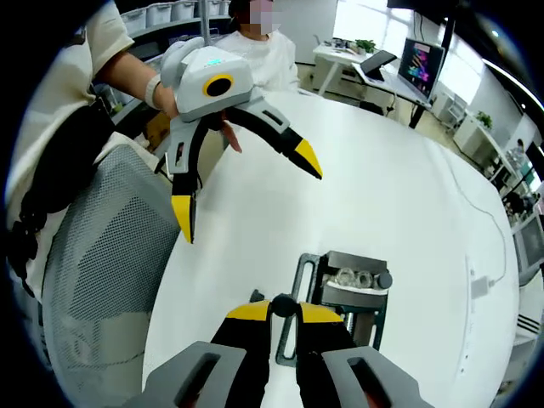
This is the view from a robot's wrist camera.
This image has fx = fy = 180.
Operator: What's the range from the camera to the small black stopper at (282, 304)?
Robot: about 11.6cm
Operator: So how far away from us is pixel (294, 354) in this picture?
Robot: about 17.2cm
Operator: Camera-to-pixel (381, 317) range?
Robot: about 18.9cm
